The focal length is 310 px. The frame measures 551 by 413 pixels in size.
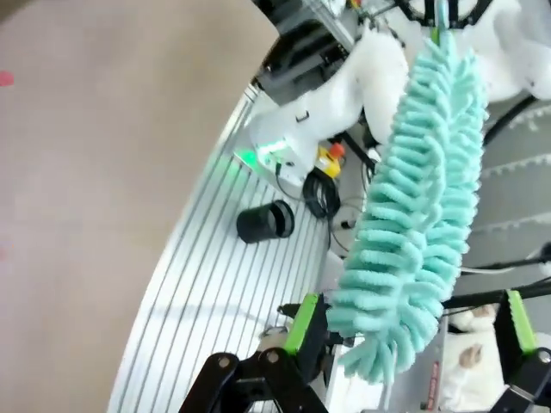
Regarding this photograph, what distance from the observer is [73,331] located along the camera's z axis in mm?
210

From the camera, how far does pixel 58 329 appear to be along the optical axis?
20.0cm

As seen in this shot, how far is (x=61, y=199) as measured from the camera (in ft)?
0.716

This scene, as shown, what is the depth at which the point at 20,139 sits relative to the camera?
185 millimetres

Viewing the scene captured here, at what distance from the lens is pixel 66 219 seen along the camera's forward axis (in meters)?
0.221

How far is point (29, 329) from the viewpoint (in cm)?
18.0

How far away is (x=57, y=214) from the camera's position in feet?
0.703

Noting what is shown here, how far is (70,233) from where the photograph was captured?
0.222m
